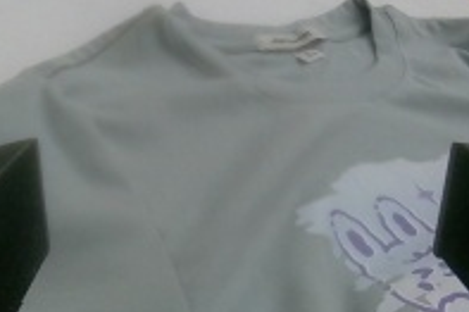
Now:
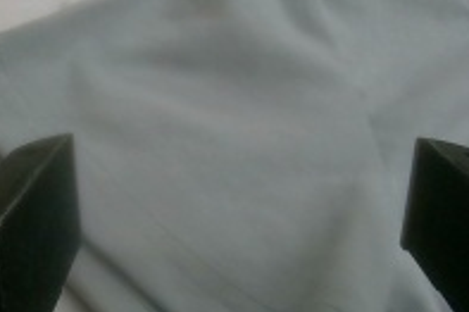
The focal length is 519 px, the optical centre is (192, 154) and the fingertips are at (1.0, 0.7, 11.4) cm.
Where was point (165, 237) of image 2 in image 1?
out of view
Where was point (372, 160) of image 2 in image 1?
[179, 310]
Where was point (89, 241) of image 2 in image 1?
out of view
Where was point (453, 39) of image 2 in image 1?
[244, 130]
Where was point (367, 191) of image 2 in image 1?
out of view
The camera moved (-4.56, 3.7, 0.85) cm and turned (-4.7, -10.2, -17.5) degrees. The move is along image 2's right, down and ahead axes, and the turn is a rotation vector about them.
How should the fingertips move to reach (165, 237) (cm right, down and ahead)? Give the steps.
In image 1: out of view, so can't triangulate
Estimated depth ≈ 13.6 cm
Right of the camera = (x − centre x) × depth ÷ focal length = (165 − 192) × 13.6 ÷ 519 = -0.7 cm
Down from the camera = (y − centre y) × depth ÷ focal length = (237 − 154) × 13.6 ÷ 519 = 2.2 cm
Offset = (right, down, depth) − fingertips = (-0.7, 2.2, 13.6) − (1.0, 0.7, 11.4) = (-1.7, 1.5, 2.2) cm
Is that point where the fingertips would close? no
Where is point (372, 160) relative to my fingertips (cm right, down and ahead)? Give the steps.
In image 1: (179, 310)
Lens distortion: small
Without the rotation = (179, 310) rotated by (4.7, 10.2, 17.5) degrees = (230, 269)
Shift in x = 230 − 372 = -142 px
Pixels from centre = 230 − 192 = 38 px
Depth = (focal length × move right − pixels from centre × move ahead) ÷ shift = (519 × (-4.56) − 38 × 0.85) ÷ (-142) = (-2366.64 − 32.3) ÷ (-142) = -2398.94 ÷ (-142) = 16.9 cm
Right of the camera = (x − centre x) × depth ÷ focal length = (372 − 192) × 16.9 ÷ 519 = 5.9 cm
Down from the camera = (y − centre y) × depth ÷ focal length = (160 − 154) × 16.9 ÷ 519 = 0.2 cm
Offset = (right, down, depth) − fingertips = (5.9, 0.2, 16.9) − (1.0, 0.7, 11.4) = (4.9, -0.5, 5.5) cm
Is that point where the fingertips would close? no
